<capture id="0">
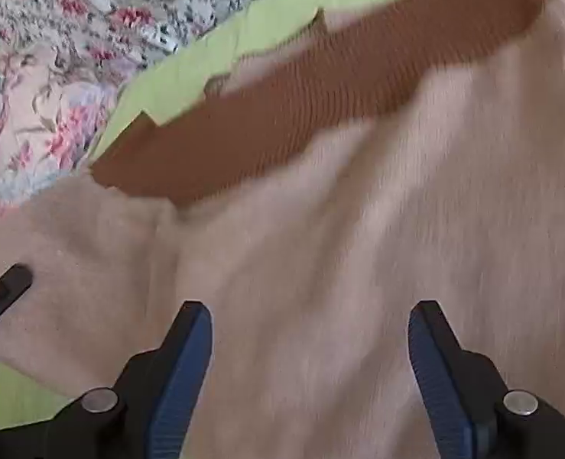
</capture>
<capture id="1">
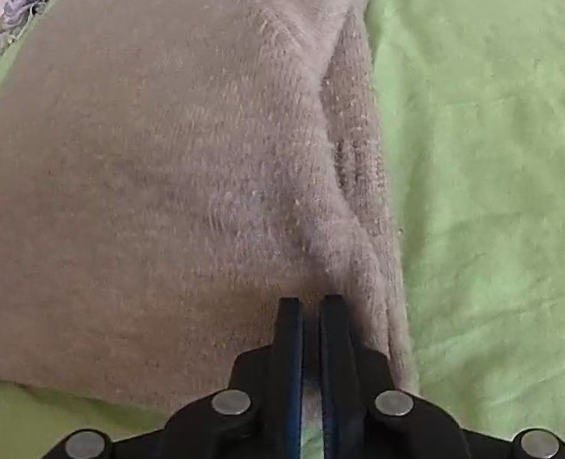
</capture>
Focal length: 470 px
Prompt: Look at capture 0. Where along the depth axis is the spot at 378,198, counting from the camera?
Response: Looking through the camera, the spot at 378,198 is about 22.3 centimetres away.

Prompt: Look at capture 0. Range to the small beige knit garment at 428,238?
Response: The estimated depth of the small beige knit garment at 428,238 from the camera is 19.1 centimetres.

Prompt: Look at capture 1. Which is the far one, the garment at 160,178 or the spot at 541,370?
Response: Comparing the spot at 541,370 and the garment at 160,178, the more distant object is the garment at 160,178.

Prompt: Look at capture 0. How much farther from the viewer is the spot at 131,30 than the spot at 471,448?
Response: The spot at 131,30 sits deeper in the scene than the spot at 471,448, by 49.7 centimetres.

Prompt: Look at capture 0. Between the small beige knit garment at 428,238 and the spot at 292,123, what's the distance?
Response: A straight line from the small beige knit garment at 428,238 to the spot at 292,123 would be 14.3 centimetres long.

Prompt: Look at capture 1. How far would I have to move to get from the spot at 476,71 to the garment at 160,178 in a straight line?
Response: A straight line from the spot at 476,71 to the garment at 160,178 would be 13.3 centimetres long.

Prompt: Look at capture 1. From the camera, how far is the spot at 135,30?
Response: Judging by eye, the spot at 135,30 is 19.3 centimetres from the camera.

